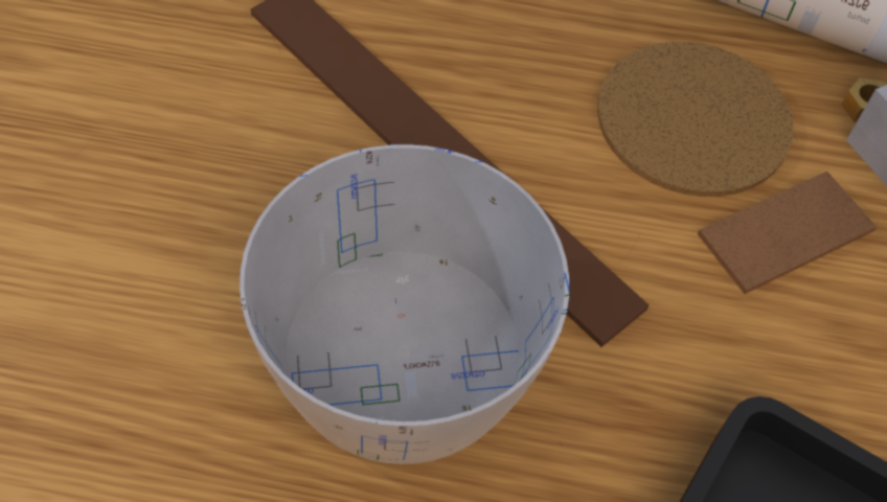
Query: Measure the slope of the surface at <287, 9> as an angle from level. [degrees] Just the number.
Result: 0
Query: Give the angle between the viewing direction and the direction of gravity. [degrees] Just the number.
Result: 33
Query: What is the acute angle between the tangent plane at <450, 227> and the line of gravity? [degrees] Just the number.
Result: 12
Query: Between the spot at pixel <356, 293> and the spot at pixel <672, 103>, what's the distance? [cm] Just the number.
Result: 17.8
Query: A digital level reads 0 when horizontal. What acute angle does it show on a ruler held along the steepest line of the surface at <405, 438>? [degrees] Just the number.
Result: 82
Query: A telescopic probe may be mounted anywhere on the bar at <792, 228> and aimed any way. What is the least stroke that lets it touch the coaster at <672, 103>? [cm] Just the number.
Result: 0.9
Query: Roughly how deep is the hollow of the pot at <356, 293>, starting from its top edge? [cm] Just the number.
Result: 5.7
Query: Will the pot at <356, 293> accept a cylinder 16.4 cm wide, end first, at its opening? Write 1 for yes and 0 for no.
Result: 0
